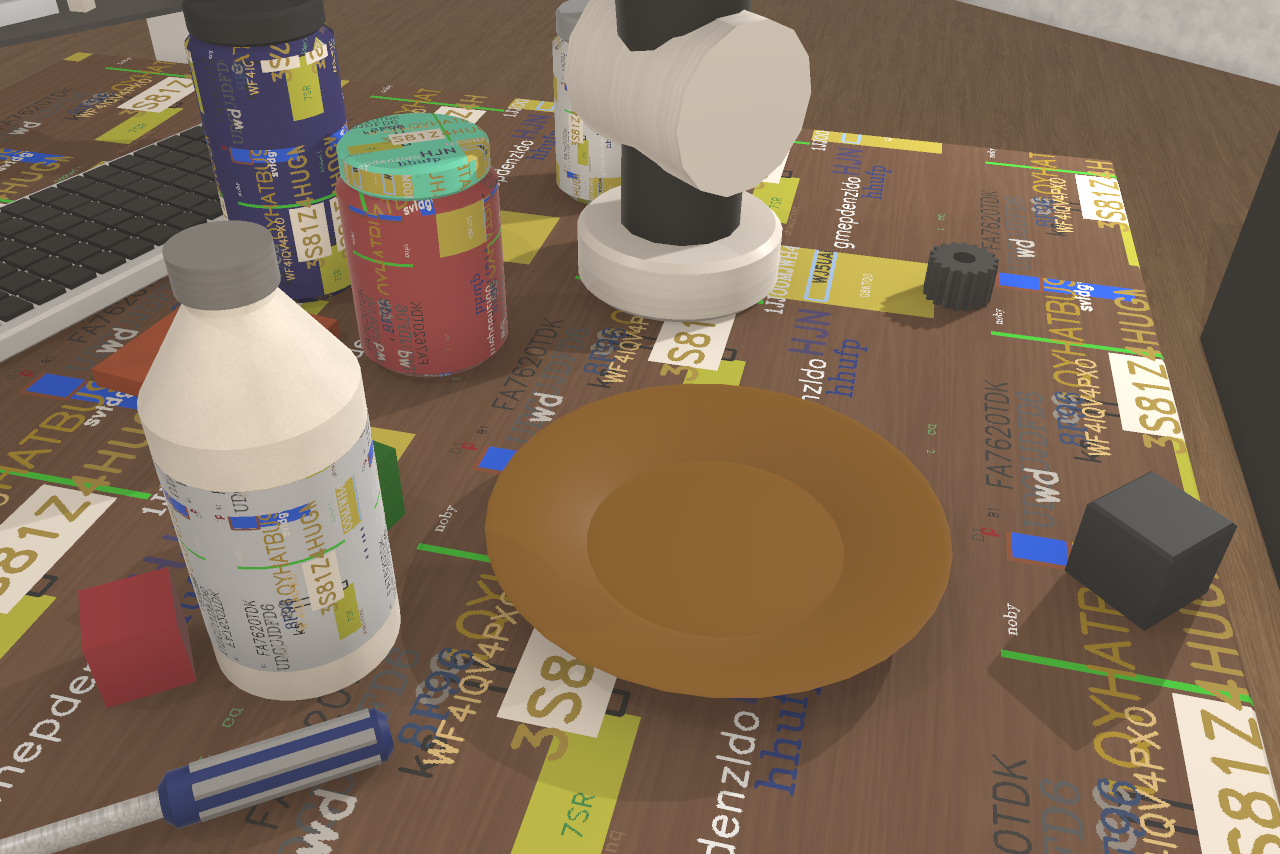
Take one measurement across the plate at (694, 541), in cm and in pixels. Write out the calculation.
True span ~ 18.0 cm
Edge pixels: (486, 541), (950, 541)
Span in pixels = 950 - 486 = 464 px
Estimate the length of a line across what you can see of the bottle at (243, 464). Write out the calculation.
True span ~ 6.4 cm
Edge pixels: (163, 490), (369, 426)
Span in pixels = sqrt((369 - 163)**2 + (490 - 426)**2) = 216 px
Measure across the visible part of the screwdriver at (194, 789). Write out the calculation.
True span ~ 1.7 cm
Edge pixels: (187, 765), (204, 820)
Span in pixels = sqrt((204 - 187)**2 + (820 - 765)**2) = 58 px
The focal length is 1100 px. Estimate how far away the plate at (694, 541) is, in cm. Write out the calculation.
Distance from the camera = focal length * true span / span in pixels = 1100 * 18.0 / 464 = 42.7 cm
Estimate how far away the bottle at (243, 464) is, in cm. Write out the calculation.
Distance from the camera = focal length * true span / span in pixels = 1100 * 6.4 / 216 = 32.6 cm
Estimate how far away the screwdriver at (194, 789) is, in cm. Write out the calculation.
Distance from the camera = focal length * true span / span in pixels = 1100 * 1.7 / 58 = 32.2 cm
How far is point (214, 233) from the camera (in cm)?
31.9
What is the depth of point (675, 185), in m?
0.56
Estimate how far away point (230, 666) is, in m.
0.38
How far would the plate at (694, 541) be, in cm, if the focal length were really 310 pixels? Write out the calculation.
Distance from the camera = focal length * true span / span in pixels = 310 * 18.0 / 464 = 12.0 cm
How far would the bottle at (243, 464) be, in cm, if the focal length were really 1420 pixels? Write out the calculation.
Distance from the camera = focal length * true span / span in pixels = 1420 * 6.4 / 216 = 42.1 cm
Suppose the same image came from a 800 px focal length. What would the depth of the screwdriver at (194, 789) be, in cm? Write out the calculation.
Distance from the camera = focal length * true span / span in pixels = 800 * 1.7 / 58 = 23.4 cm
